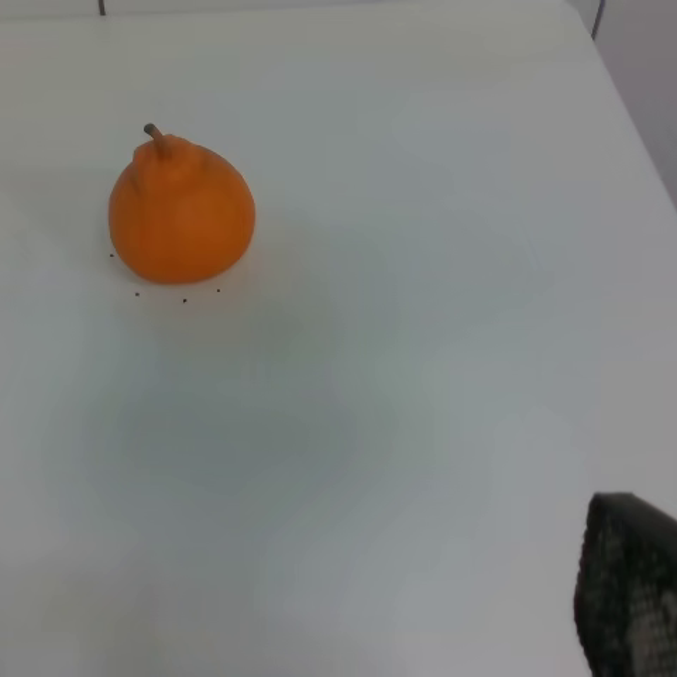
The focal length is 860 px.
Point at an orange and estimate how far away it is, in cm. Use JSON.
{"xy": [182, 216], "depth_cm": 46.4}
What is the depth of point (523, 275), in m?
0.52
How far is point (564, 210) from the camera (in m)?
0.56
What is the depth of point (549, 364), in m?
0.47
